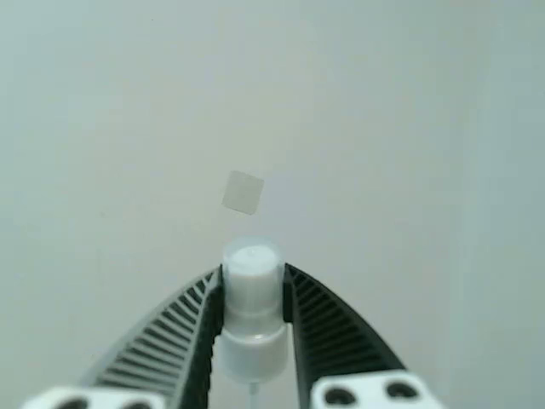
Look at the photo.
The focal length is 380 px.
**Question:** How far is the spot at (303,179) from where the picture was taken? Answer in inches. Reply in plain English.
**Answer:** About 22.8 inches from the camera.

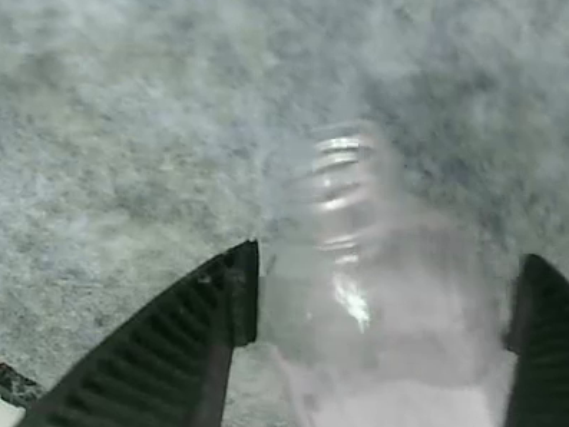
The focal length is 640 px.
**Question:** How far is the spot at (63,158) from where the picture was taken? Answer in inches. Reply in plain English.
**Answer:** About 5.3 inches from the camera.

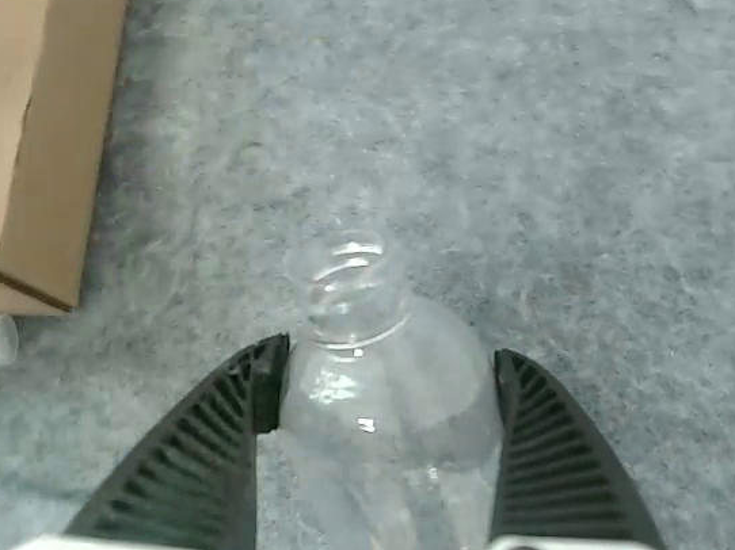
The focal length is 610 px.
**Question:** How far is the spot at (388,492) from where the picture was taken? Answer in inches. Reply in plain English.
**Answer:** About 5.2 inches from the camera.

